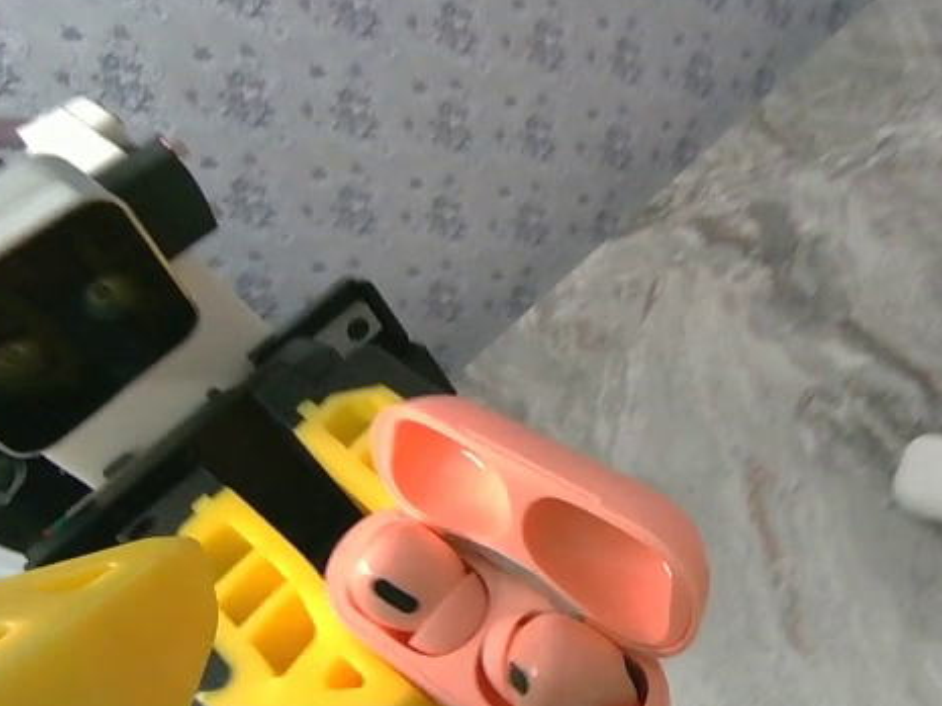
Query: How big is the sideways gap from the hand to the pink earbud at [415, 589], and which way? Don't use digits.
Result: Left by one inch.
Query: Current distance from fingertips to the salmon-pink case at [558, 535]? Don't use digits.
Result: One inch.
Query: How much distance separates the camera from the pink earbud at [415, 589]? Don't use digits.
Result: Five inches.
